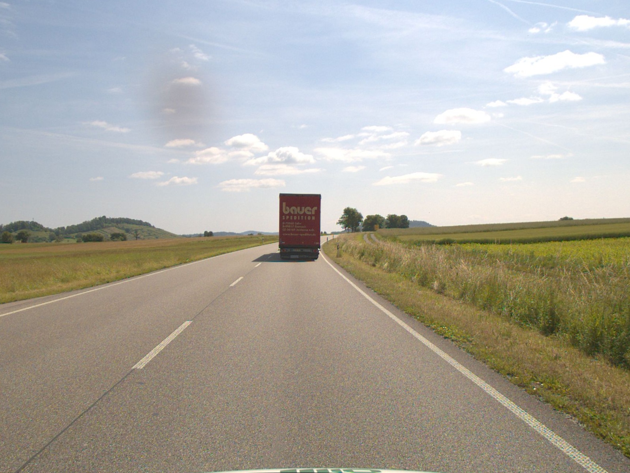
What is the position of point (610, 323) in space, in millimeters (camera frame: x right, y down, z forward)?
(4138, 1167, 9049)

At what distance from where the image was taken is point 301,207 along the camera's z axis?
38.3 meters

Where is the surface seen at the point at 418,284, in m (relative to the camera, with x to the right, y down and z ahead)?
(3.23, 1.43, 19.96)

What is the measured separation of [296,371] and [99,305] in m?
8.17

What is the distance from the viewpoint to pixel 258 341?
30.0 feet

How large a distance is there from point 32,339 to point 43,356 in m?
1.58

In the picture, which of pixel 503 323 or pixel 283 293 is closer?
pixel 503 323

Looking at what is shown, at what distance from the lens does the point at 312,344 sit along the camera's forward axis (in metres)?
8.97

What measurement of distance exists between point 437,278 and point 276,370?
1335 cm

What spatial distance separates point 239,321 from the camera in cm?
1128

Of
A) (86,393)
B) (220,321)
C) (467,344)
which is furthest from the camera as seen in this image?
(220,321)

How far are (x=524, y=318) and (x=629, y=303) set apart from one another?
3099 millimetres

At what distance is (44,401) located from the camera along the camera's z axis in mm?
5747

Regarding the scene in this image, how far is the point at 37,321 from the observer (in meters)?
11.4

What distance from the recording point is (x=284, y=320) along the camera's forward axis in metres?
11.5

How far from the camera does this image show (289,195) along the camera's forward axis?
1509 inches

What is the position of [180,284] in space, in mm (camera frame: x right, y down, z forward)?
(-4172, 1421, 19575)

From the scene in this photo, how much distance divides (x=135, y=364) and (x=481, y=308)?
29.3 feet

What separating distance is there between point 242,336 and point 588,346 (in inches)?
197

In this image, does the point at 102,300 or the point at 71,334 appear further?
the point at 102,300

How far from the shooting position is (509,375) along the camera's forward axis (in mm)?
7233

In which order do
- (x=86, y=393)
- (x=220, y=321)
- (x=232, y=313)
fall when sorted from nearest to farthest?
(x=86, y=393) → (x=220, y=321) → (x=232, y=313)

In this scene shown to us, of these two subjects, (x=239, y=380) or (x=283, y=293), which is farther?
(x=283, y=293)
